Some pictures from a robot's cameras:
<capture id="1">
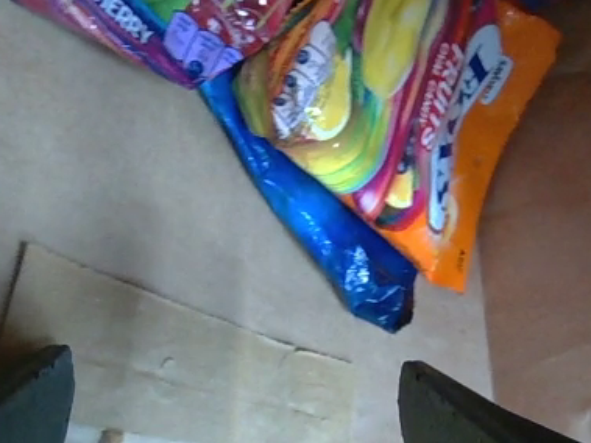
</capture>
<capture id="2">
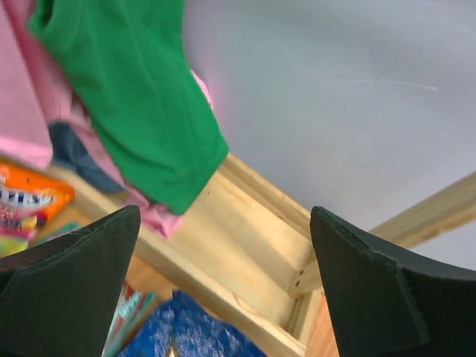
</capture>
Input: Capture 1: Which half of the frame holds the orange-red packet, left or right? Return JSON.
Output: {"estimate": "right"}
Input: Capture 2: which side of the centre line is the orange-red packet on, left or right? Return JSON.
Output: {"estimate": "left"}
